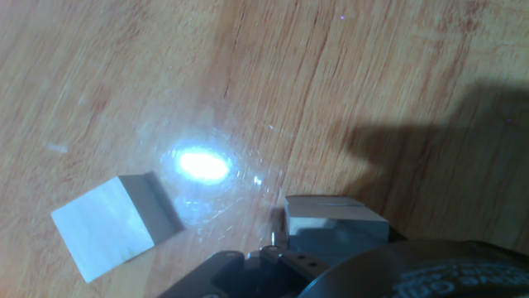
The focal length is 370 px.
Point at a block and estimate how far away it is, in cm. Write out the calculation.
Location: (116, 220)
Edge pixels: (68, 248), (162, 196)
Apparent span = √((162 − 68)² + (248 − 196)²) = 107 px
Real span ≈ 7.1 cm
Depth = focal length × real span / apparent span = 370 × 7.1 / 107 = 24.6 cm
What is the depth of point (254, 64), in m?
0.287
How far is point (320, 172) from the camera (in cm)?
28.6
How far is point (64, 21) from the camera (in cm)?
28.9
